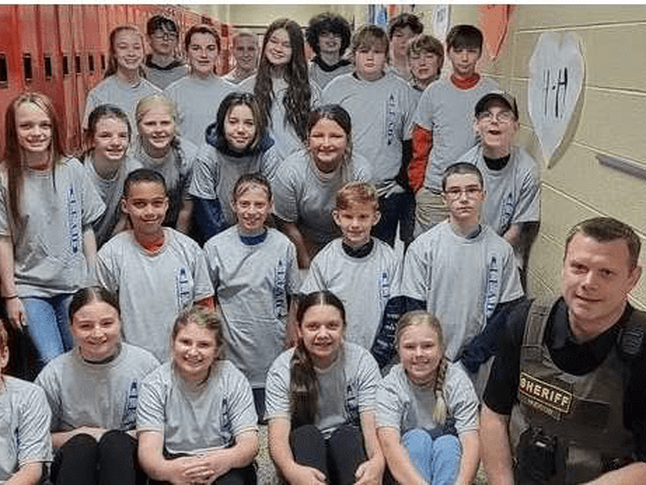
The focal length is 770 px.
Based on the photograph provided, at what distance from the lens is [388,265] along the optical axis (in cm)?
276

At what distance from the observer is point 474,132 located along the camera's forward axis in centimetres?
336

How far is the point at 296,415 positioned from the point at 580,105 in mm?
1396

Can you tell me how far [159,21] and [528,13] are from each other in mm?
1971

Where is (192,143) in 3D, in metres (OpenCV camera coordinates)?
(-0.60, -0.45, 3.50)

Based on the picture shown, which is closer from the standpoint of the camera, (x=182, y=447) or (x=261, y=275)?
(x=182, y=447)

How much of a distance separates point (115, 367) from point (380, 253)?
1008 millimetres

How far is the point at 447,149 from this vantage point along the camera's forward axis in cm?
339

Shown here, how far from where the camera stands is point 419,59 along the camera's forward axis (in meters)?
3.91

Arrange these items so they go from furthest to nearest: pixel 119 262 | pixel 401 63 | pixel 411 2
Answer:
pixel 411 2, pixel 401 63, pixel 119 262

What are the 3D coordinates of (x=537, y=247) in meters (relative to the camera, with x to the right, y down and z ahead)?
(0.85, 0.02, 3.08)

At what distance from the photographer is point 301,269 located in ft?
10.4

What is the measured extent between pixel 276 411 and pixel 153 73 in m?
2.53

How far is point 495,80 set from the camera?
3.75 metres

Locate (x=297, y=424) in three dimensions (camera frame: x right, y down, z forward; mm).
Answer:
(-80, 577, 2446)

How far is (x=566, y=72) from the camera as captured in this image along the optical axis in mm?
2760

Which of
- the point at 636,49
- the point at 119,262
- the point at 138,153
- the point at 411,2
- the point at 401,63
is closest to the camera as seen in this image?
the point at 636,49

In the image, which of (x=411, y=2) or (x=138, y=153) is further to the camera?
(x=411, y=2)

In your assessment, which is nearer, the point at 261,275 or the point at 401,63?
the point at 261,275

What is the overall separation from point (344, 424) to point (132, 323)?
32.1 inches

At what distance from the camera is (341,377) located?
247cm

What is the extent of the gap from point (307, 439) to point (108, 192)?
1.34 metres

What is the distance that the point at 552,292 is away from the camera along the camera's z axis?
114 inches
